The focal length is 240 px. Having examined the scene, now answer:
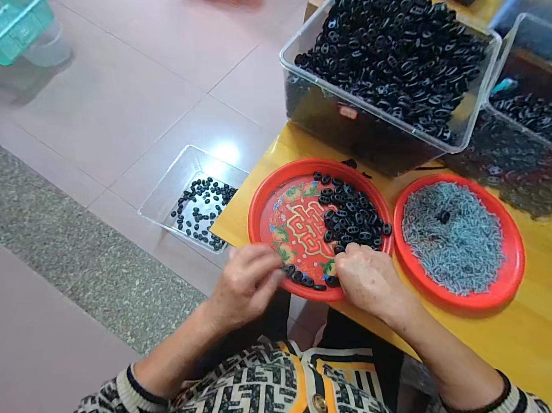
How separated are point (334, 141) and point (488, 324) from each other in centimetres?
45.2

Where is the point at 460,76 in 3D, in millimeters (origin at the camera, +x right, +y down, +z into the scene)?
(314, -221, 406)

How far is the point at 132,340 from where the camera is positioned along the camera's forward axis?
0.767m

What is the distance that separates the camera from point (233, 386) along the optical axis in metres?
0.227

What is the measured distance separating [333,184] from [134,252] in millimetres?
782

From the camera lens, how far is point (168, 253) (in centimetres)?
86.8

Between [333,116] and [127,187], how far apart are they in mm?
828

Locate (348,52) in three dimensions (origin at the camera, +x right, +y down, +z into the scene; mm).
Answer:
(132, -283, 437)

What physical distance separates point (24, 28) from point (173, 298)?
1.321m

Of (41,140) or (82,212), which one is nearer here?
(82,212)

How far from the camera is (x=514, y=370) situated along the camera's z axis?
41.9cm

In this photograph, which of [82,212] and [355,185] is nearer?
[355,185]

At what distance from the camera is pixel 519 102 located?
523mm

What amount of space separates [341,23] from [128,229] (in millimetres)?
908

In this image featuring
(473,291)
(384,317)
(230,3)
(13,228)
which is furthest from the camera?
(230,3)

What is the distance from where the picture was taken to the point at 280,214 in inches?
16.55

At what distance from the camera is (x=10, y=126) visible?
1.011 m

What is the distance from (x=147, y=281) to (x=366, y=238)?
2.531 ft

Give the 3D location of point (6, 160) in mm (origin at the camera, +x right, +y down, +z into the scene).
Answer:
(-1101, -190, 969)

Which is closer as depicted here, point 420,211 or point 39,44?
point 420,211

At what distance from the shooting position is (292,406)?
21.4 centimetres

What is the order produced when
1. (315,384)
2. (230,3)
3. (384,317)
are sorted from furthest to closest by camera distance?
1. (230,3)
2. (384,317)
3. (315,384)

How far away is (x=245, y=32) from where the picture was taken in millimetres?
1498
